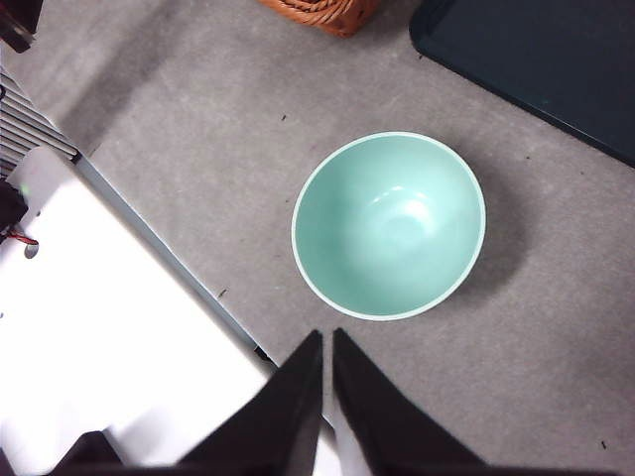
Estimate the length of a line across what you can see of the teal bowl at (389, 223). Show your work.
Actual span: about 11.4 cm
Opposite edges: (292, 226), (484, 226)
Span in the image = 484 - 292 = 192 px
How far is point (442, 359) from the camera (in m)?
0.293
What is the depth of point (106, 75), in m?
0.479
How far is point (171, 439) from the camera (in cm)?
34.4
